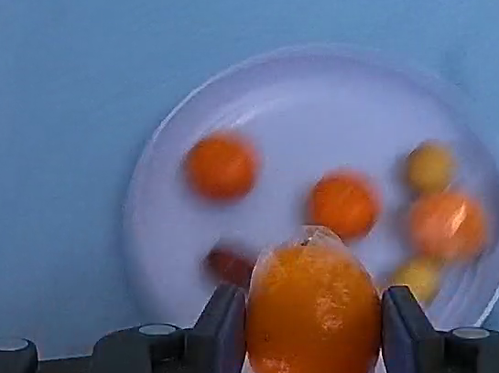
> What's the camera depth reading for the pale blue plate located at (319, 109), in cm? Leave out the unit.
39.8
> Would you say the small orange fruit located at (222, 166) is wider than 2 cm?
Yes.
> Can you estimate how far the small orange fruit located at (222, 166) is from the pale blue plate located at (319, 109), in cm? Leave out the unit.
7.3
